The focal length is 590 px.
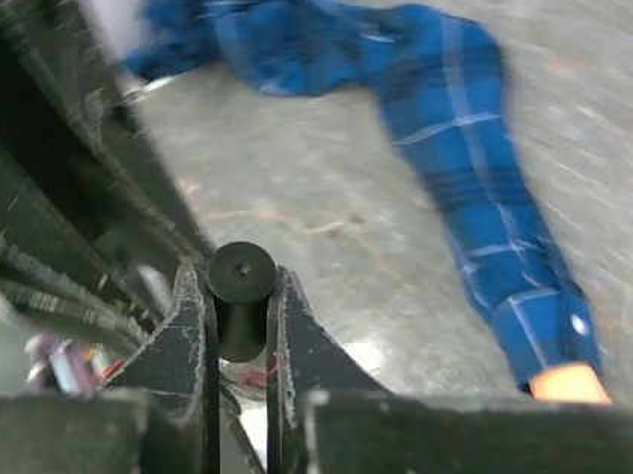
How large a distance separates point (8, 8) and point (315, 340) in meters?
0.099

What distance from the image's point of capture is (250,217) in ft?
1.937

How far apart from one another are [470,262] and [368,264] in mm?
92

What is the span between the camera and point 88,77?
0.460ft

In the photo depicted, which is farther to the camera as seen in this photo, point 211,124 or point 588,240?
point 211,124

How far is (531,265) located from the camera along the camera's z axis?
490mm

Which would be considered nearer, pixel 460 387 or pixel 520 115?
pixel 460 387

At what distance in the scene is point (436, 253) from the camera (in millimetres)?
545

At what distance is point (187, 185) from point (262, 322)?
0.512 meters

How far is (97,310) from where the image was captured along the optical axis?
149mm

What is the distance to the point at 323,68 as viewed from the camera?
0.618 metres

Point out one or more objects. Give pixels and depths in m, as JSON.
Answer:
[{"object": "black cylindrical cap", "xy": [240, 291], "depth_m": 0.121}]

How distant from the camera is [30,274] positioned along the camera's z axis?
0.471ft

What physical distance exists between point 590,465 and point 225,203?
0.578 metres

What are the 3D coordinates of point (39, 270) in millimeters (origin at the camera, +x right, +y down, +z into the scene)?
(-68, 8, 140)

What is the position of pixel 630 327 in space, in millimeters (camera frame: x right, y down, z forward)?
(248, 71, 497)

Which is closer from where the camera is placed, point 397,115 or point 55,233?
point 55,233

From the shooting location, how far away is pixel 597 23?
0.612 metres
